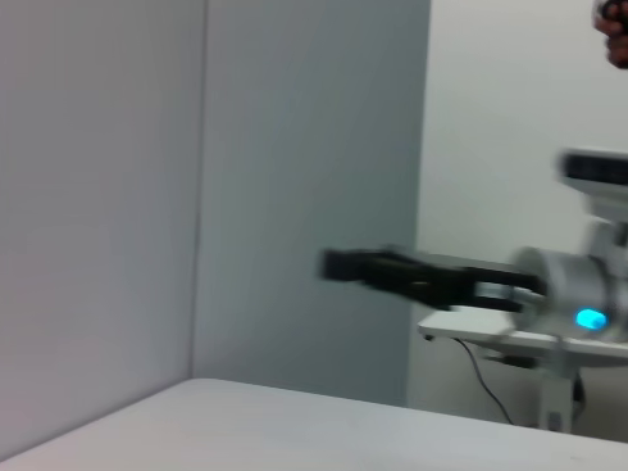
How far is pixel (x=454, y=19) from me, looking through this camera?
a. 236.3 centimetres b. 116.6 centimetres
a
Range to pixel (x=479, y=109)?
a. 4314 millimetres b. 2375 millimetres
b
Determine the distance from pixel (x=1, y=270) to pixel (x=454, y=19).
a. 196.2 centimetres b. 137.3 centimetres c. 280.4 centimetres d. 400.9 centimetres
a
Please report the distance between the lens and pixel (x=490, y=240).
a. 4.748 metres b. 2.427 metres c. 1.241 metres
b
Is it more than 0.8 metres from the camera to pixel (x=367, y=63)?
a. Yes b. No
a
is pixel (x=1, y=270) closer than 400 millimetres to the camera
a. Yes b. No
b
